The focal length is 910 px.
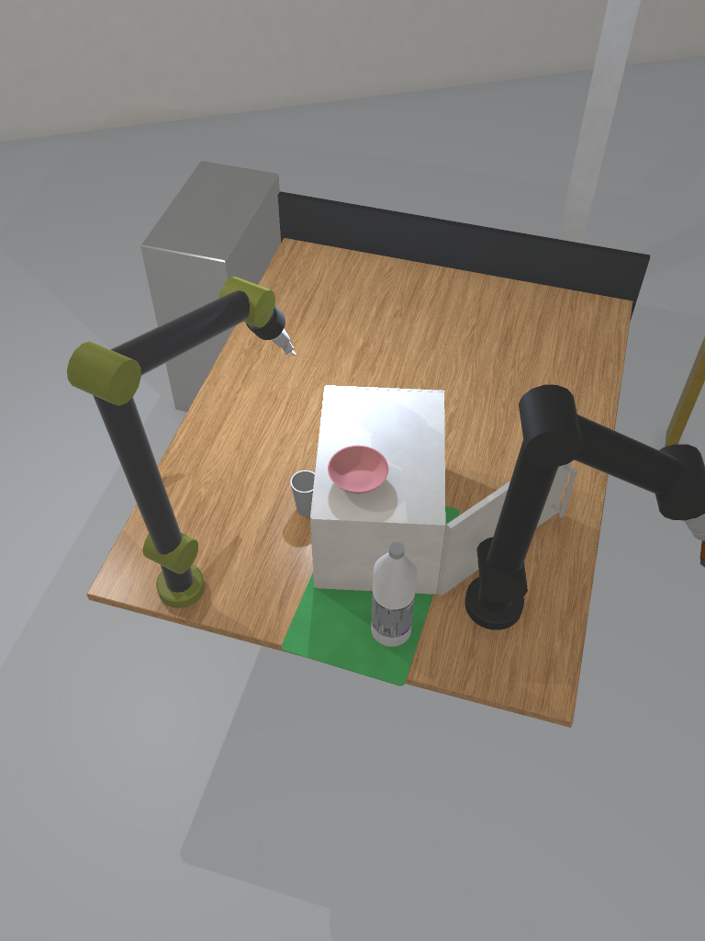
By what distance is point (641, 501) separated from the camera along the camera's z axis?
119.39 inches

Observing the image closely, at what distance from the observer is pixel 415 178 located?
4234 millimetres

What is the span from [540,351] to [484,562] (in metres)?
0.885

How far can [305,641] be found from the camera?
1.979 m

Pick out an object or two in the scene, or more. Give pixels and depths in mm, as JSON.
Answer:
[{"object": "cup", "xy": [303, 491], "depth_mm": 2197}, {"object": "bowl", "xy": [358, 469], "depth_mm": 1941}]

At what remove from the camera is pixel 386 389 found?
2098mm

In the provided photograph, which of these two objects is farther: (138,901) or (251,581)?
(138,901)

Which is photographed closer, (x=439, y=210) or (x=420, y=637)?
(x=420, y=637)

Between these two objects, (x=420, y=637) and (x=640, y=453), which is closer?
(x=640, y=453)

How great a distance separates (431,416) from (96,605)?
1.319 meters

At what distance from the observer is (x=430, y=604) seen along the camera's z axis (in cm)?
204.0

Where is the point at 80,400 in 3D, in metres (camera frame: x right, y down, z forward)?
(-0.997, -0.257, 3.323)

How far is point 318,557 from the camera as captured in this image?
196.8cm

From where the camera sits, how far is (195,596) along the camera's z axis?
2.027 m

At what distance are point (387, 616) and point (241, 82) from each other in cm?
348.0

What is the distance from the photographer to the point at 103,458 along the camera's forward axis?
10.325 ft

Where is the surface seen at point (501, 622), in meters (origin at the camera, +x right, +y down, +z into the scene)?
(0.325, 0.331, 1.976)

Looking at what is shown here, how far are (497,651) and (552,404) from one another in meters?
0.659
